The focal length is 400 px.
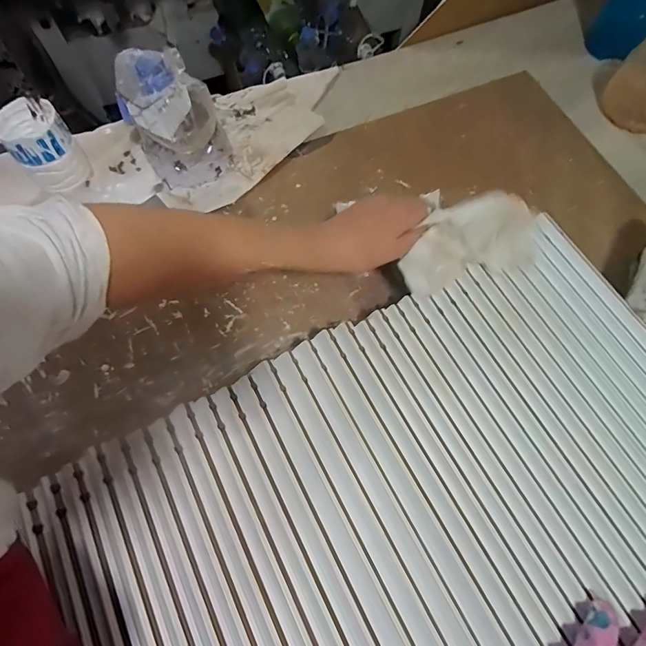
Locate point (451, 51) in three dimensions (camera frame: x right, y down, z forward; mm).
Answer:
(196, -415, 606)

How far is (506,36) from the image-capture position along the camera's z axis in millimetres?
618

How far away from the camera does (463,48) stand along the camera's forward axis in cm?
61.0

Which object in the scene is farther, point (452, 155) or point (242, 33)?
point (242, 33)

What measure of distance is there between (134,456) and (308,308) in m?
0.22

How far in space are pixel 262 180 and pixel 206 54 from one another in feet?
3.82

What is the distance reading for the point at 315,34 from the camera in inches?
43.87

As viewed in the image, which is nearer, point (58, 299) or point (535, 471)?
point (58, 299)

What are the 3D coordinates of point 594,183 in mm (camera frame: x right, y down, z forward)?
(354, -182, 518)

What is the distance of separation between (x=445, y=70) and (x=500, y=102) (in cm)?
9.4

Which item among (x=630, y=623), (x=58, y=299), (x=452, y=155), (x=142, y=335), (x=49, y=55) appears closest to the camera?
(x=58, y=299)

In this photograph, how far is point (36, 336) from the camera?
0.24 metres

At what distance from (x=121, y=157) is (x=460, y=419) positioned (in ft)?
1.69

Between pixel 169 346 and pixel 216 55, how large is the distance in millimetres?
1335

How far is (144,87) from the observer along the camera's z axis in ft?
1.35

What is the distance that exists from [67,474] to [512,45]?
799mm

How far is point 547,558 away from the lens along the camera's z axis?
342 mm

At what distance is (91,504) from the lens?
0.33m

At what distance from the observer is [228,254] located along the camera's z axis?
0.32 meters

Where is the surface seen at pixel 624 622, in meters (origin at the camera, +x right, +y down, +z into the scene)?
(0.238, 0.235, 0.312)

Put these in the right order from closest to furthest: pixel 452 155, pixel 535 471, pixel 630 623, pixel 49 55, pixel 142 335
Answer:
pixel 630 623 < pixel 535 471 < pixel 142 335 < pixel 452 155 < pixel 49 55

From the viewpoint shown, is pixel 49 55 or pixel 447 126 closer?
pixel 447 126

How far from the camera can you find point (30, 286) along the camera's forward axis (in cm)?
23.2
